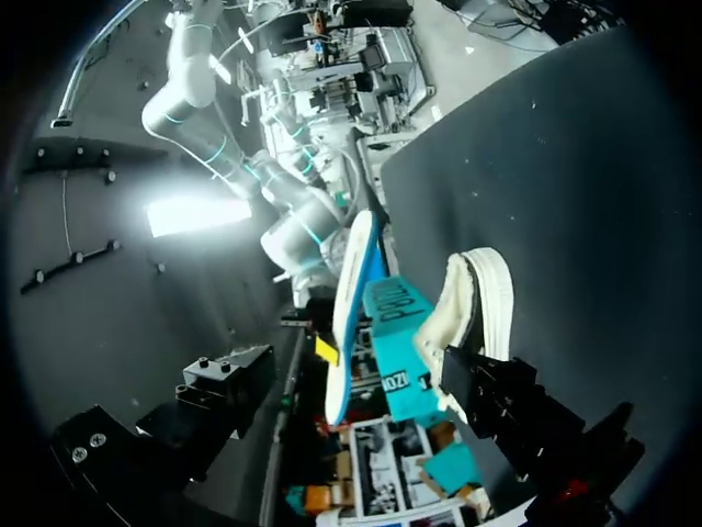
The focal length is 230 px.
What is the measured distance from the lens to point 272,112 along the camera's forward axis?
3.621 ft

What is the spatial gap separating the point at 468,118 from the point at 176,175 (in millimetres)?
3542

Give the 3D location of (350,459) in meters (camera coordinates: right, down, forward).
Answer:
(-0.082, 1.939, 1.801)

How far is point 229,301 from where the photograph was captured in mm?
3424

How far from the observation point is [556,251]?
0.132 m

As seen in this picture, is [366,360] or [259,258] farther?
[259,258]

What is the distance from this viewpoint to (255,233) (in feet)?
16.161

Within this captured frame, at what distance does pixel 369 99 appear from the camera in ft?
8.274

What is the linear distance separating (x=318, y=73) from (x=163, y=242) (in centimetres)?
257.7

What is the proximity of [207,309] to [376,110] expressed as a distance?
367.1 cm

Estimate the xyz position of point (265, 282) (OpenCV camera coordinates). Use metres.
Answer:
(-2.114, 0.274, 5.007)

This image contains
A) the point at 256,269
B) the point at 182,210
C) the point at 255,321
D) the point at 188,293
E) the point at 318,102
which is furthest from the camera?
the point at 256,269

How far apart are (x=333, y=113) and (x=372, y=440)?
14.941 feet

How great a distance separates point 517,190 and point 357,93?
3333mm

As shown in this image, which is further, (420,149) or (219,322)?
(219,322)

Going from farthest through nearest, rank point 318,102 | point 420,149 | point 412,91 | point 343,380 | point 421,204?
point 318,102 → point 412,91 → point 421,204 → point 420,149 → point 343,380

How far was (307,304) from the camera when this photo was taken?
0.330m

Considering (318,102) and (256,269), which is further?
(256,269)

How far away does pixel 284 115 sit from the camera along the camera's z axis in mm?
1152

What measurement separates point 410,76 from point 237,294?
13.217 feet

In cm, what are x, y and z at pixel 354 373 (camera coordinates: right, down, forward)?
(-7.2, 205.0, 429.9)

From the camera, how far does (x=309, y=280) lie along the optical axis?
1.369 feet

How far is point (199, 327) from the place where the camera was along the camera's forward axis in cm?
252.9
